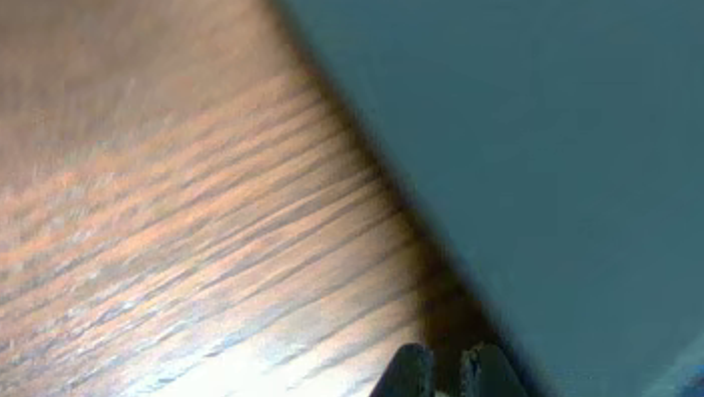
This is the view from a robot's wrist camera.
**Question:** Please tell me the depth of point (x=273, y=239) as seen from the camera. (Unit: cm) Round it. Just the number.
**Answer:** 21

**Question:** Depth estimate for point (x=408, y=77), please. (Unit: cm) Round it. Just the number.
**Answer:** 20

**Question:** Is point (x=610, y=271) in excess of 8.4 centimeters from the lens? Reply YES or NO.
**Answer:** YES

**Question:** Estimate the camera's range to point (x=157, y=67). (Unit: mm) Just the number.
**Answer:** 194

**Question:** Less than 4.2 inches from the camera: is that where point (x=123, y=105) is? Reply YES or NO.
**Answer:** NO

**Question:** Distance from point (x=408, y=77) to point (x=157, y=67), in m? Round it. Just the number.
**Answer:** 0.07

